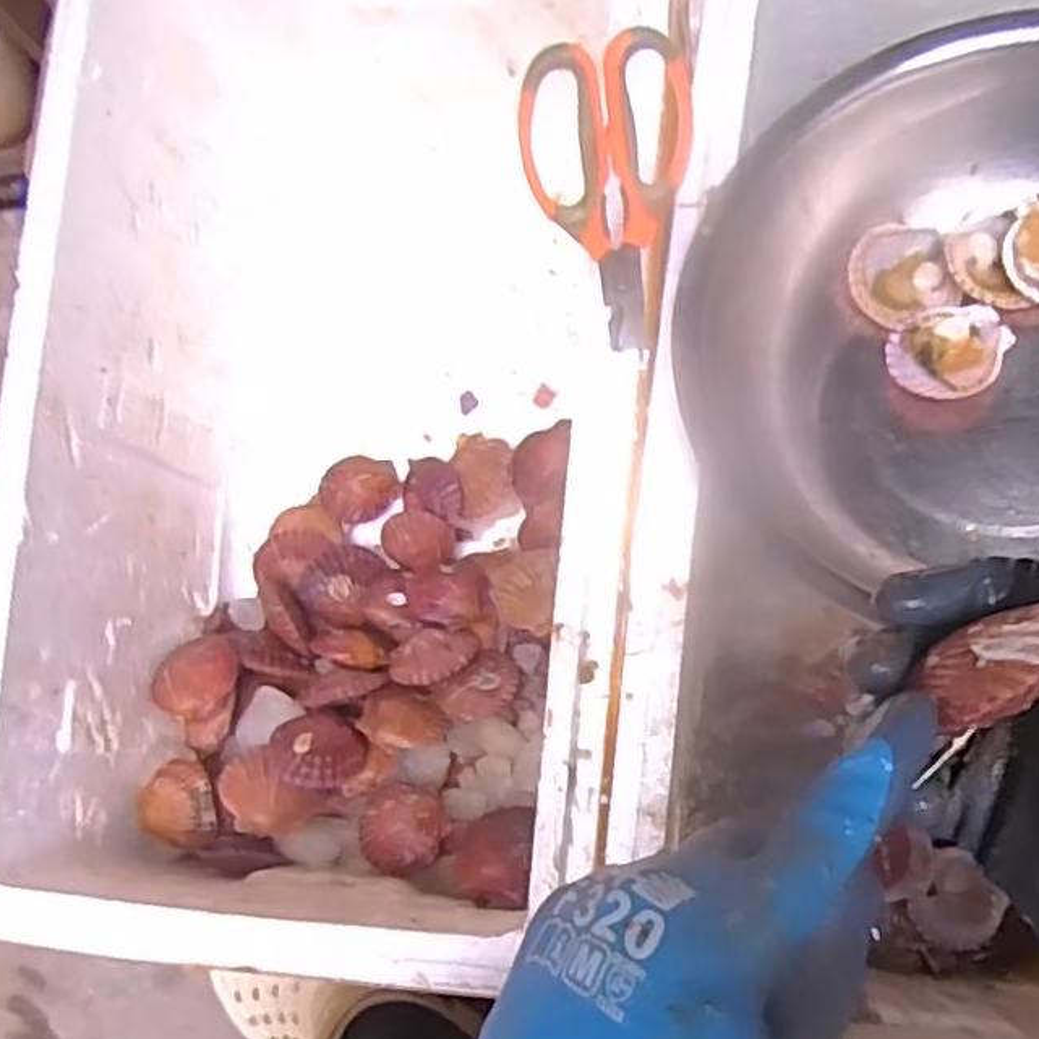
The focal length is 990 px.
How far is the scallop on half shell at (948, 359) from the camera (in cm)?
60.7
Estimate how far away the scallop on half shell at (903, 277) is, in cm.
62.9
